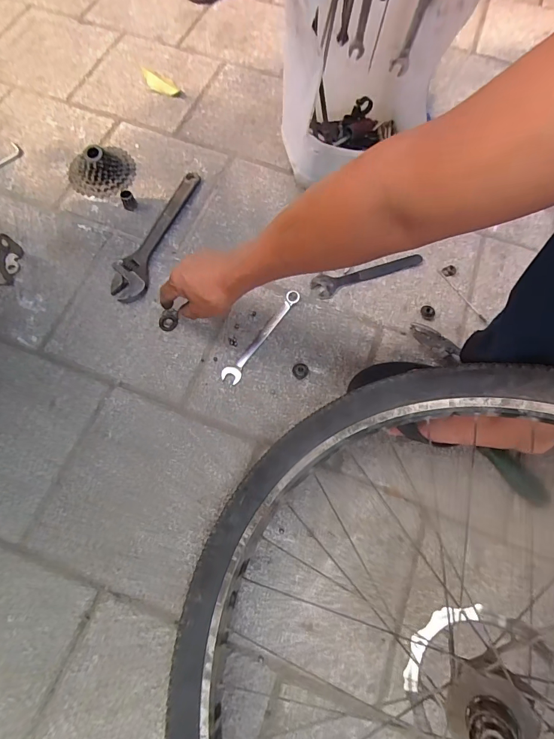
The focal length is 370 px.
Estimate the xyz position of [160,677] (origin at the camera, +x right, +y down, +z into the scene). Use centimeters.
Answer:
(-14.2, 37.6, 45.3)

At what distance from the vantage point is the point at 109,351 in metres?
0.596

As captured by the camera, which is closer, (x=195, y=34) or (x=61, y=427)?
(x=61, y=427)

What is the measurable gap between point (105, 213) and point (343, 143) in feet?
1.519

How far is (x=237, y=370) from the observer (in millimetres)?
572

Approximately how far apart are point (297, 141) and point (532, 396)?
52.2cm

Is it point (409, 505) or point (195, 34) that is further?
point (195, 34)

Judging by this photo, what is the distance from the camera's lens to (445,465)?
537 mm

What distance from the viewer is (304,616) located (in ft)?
1.551

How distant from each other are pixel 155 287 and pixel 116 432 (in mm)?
247

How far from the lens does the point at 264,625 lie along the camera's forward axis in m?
0.467

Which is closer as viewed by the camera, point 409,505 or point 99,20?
point 409,505

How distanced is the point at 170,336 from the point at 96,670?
1.473ft

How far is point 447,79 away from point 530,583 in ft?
3.271

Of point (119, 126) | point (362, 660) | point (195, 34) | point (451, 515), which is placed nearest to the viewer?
point (362, 660)

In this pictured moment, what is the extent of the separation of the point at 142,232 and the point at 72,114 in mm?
387

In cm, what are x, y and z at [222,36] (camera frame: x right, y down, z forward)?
(-13.0, -79.9, 89.2)

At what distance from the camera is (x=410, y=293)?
622mm

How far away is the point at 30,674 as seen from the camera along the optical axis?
463mm

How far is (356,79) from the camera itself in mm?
656

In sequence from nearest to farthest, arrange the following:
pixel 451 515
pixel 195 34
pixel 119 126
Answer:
pixel 451 515 → pixel 119 126 → pixel 195 34

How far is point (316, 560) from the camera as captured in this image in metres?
0.495

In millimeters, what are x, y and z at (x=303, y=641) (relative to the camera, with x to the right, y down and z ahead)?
(32, 338, 462)
